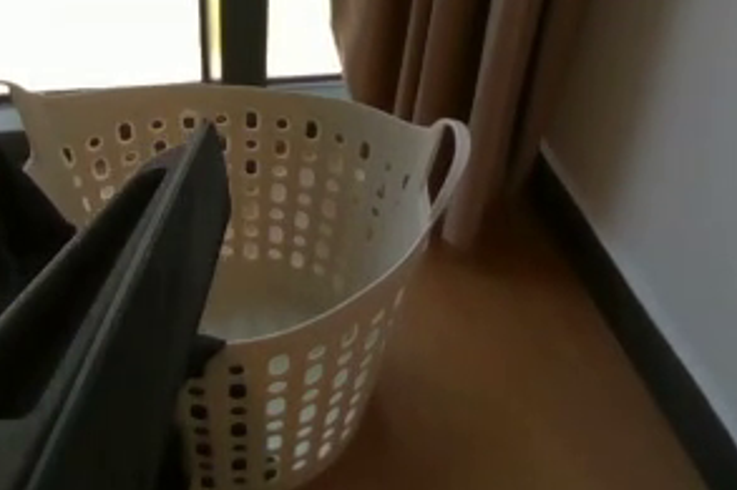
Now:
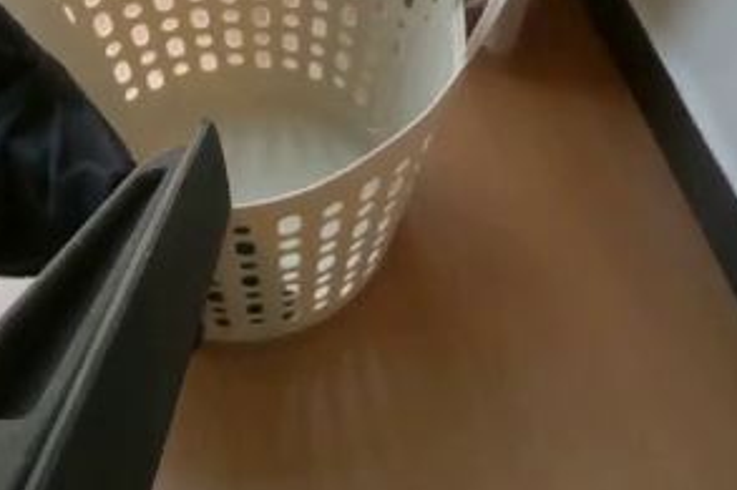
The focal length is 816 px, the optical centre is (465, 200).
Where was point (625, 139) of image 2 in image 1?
[581, 323]
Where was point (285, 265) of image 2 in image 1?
[271, 411]
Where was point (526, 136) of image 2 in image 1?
[490, 322]
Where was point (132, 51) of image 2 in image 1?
hidden
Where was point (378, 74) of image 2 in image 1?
[353, 259]
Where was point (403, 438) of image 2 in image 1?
out of view
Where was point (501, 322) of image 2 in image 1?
out of view
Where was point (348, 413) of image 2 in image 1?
out of view
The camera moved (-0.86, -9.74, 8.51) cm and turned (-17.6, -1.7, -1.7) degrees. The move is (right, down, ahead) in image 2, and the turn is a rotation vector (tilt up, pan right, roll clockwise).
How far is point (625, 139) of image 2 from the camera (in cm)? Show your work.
In image 1: (581, 323)
Lens distortion: small
Corrected for the turn = (581, 323) rotated by (17.6, 1.7, 1.7) degrees = (606, 74)
Disparity in y = 74 - 139 = -65 px
Pixels from centre = 74 - 200 = -126 px
Depth = (focal length · move down - pixels from centre · move ahead) / disparity = (816 · (-9.74) - (-126) · 8.51) / (-65) = (-7947.84 - (-1072.26)) / (-65) = -6875.58 / (-65) = 105.8 cm
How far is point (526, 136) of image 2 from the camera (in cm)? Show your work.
In image 1: (490, 322)
Lens distortion: small
Corrected for the turn = (490, 322) rotated by (17.6, 1.7, 1.7) degrees = (515, 70)
Disparity in y = 70 - 136 = -66 px
Pixels from centre = 70 - 200 = -130 px
Depth = (focal length · move down - pixels from centre · move ahead) / disparity = (816 · (-9.74) - (-130) · 8.51) / (-66) = (-7947.84 - (-1106.3)) / (-66) = -6841.54 / (-66) = 103.7 cm
